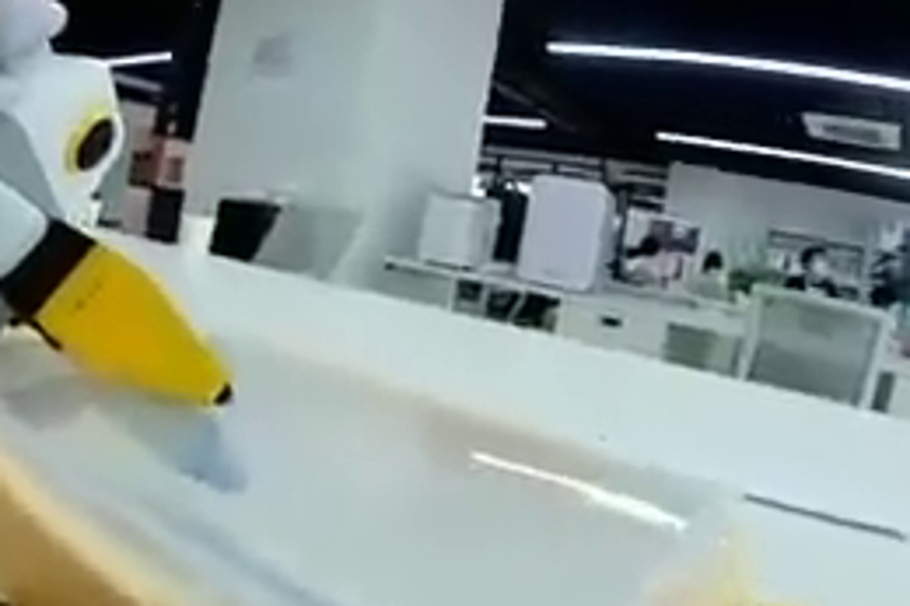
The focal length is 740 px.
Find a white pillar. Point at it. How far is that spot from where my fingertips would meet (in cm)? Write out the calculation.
Where the fingertips would meet: pixel (442, 600), depth ≈ 12.8 cm
White pillar: pixel (351, 61), depth ≈ 310.1 cm
Forward = object depth − fingertip depth = 310.1 − 12.8 = 297.3 cm
Right of the fingertips ≈ -13.7 cm
Down from the fingertips ≈ -108.9 cm
Distance = √(forward² + right² + down²) = √(297.3² + (-13.7)² + (-108.9)²) = 316.9 cm
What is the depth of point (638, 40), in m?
4.69
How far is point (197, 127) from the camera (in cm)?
364.3
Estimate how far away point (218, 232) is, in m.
3.09
